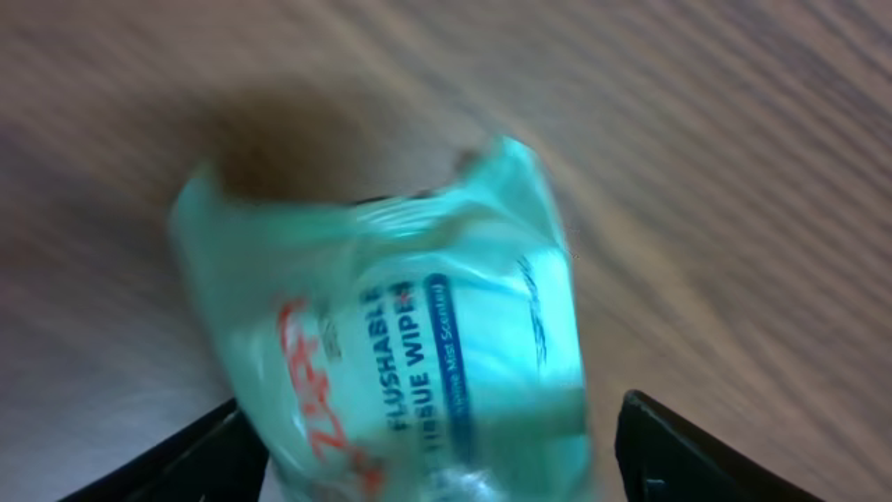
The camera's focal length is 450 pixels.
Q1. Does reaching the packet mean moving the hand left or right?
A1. left

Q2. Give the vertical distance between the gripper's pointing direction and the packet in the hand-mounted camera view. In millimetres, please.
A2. up: 26

